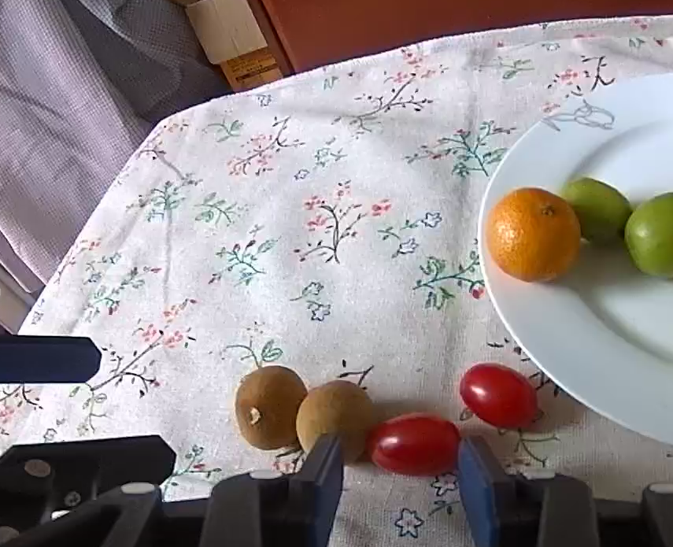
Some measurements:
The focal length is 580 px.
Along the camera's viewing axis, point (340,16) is 14.6 in out.
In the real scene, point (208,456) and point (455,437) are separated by 4.0 in, point to point.
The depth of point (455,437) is 6.9 in.
